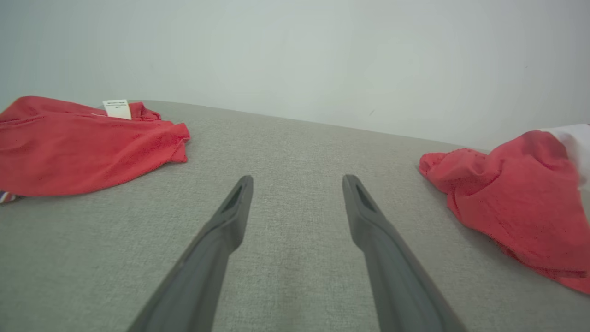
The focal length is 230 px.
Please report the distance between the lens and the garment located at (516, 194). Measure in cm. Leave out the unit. 20.1
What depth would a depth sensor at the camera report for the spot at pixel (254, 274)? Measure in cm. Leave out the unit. 17.7
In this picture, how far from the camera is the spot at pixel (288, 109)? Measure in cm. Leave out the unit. 62.1
